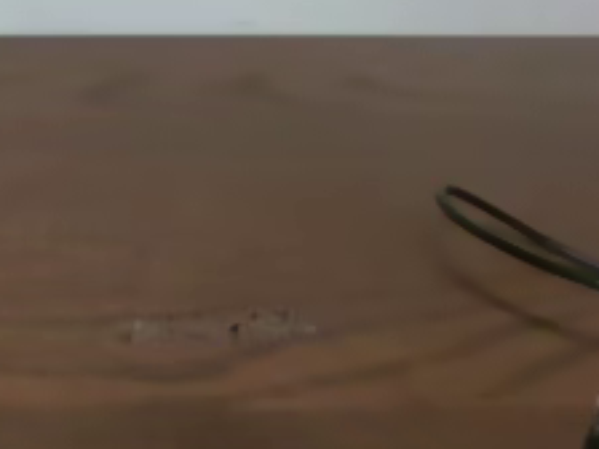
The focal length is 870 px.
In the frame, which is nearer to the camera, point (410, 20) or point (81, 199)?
point (81, 199)

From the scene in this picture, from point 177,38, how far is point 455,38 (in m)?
0.198

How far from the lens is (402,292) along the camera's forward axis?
39.8 cm

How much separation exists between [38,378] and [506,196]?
0.263 meters

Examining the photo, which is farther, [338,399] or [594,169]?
[594,169]

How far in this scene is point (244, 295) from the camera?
381 millimetres

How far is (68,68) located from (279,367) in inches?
11.50

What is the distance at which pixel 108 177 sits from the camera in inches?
17.50

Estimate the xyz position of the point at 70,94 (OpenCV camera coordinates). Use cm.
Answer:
(-14.1, -8.0, 51.7)

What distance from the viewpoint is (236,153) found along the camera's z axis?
48.0 cm

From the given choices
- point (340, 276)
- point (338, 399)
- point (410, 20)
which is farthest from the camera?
point (410, 20)

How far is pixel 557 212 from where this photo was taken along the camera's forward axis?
468 millimetres

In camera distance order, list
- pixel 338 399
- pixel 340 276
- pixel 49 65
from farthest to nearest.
pixel 49 65
pixel 340 276
pixel 338 399

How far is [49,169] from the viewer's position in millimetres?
445

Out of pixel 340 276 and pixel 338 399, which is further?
pixel 340 276

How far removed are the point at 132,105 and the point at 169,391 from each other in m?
0.233

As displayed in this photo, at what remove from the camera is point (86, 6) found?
591mm

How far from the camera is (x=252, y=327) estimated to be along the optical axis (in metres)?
0.366

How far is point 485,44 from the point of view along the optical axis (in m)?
0.645

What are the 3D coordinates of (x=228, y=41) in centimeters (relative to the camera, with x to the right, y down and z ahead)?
(-5.1, -12.8, 60.5)

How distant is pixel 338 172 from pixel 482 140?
96 mm

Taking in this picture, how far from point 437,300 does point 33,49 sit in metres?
0.330

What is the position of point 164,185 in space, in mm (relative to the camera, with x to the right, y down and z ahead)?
(-71, -20, 446)
